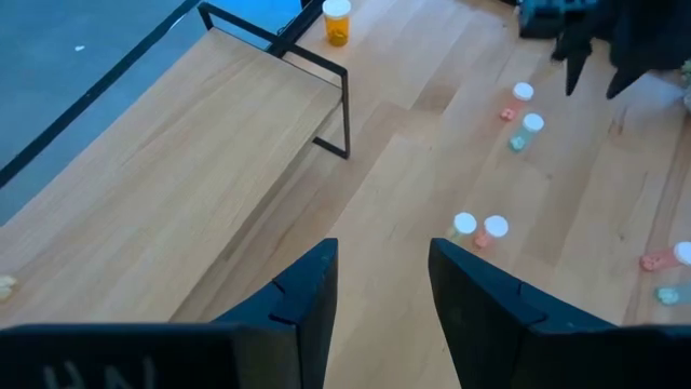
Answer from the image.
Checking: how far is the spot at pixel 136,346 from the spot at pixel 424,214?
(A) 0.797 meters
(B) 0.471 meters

B

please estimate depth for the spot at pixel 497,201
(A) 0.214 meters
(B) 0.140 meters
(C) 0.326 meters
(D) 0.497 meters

D

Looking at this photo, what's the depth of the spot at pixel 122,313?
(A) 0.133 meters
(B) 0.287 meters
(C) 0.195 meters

B

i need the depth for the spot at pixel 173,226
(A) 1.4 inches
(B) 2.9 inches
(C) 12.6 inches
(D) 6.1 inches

C

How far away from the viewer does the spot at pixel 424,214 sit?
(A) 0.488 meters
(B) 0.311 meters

A

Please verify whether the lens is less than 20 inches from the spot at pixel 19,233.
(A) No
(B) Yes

B

